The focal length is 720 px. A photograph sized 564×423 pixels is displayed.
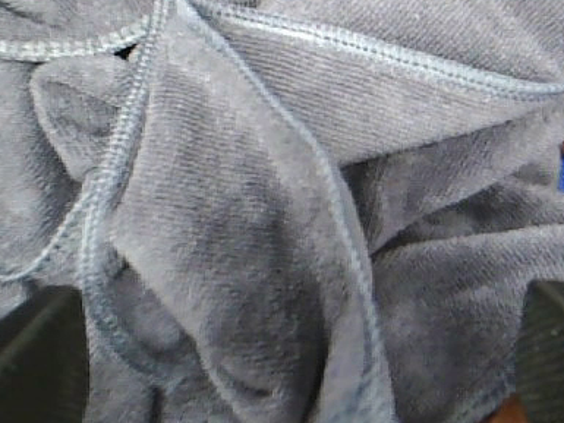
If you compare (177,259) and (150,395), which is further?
(150,395)

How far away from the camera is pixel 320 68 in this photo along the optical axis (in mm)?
172

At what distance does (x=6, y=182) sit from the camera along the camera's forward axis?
204 mm

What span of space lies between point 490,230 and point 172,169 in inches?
3.60

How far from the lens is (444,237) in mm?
203

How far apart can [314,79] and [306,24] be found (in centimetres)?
1.4

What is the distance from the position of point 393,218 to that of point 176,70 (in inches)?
2.77

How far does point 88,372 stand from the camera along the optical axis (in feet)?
0.408

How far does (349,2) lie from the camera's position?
6.87 inches

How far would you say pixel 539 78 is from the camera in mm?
178

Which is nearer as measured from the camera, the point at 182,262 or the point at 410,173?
the point at 182,262

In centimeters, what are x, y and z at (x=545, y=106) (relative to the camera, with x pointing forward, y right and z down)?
(17.8, 6.6, -2.6)

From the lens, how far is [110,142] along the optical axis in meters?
0.191

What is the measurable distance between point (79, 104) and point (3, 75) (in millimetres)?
24

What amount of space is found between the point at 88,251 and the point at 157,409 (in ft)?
0.153

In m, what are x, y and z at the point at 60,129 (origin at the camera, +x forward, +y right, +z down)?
(0.204, -0.062, -0.023)

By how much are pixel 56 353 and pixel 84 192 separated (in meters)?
0.093

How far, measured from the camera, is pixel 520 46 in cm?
17.9

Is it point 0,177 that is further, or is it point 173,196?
point 0,177

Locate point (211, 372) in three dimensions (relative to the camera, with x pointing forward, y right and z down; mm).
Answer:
(173, -16, 37)

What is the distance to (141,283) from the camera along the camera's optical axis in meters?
0.194
